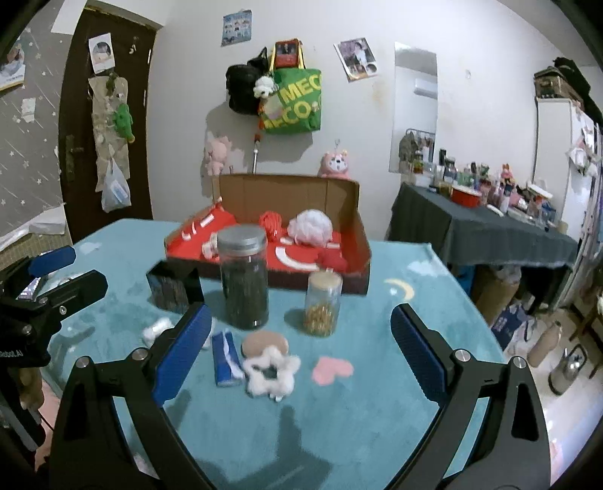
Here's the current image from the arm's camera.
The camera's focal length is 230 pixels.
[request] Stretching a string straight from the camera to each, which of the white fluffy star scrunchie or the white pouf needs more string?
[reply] The white pouf.
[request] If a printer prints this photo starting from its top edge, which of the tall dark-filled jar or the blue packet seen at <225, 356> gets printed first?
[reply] The tall dark-filled jar.
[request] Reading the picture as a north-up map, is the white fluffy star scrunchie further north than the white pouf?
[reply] No.
